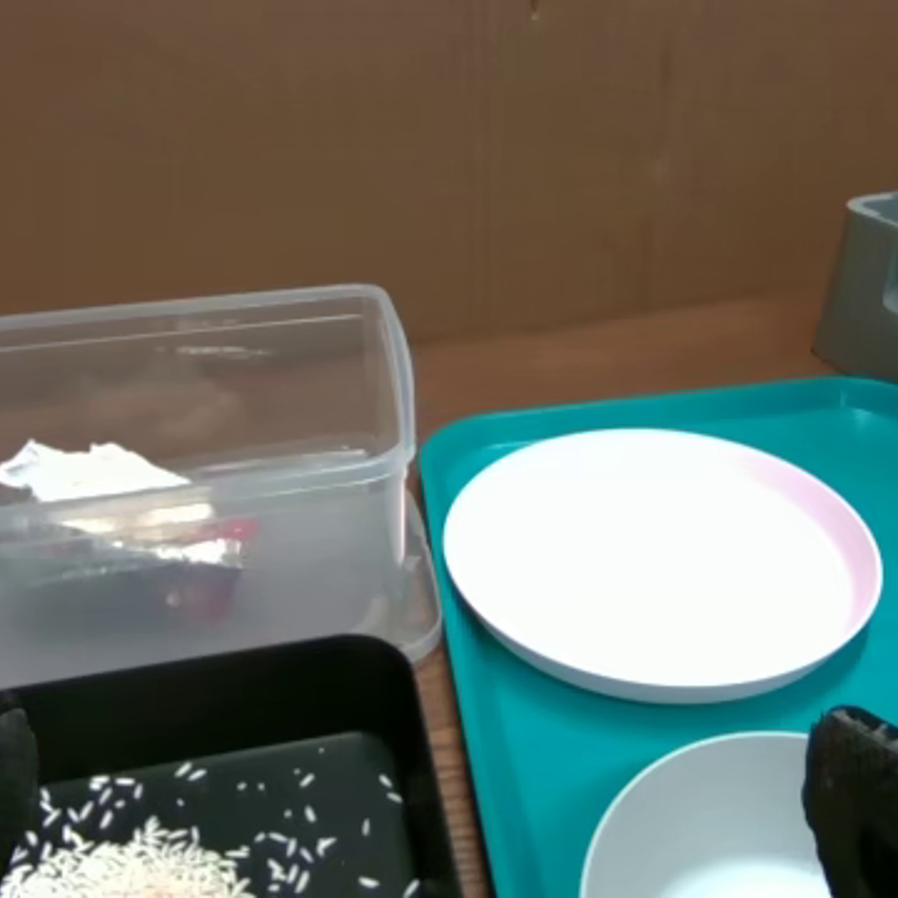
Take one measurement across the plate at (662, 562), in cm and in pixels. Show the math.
Real size ~ 18.1 cm
Edge pixels: (447, 566), (879, 566)
Size in pixels = 879 - 447 = 432 px
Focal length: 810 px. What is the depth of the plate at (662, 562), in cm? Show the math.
Depth = focal length * real size / size in pixels = 810 * 18.1 / 432 = 33.9 cm
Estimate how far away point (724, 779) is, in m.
0.233
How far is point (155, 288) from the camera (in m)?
0.573
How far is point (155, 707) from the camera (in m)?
0.287
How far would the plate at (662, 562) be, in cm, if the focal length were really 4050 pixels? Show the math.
Depth = focal length * real size / size in pixels = 4050 * 18.1 / 432 = 169.7 cm
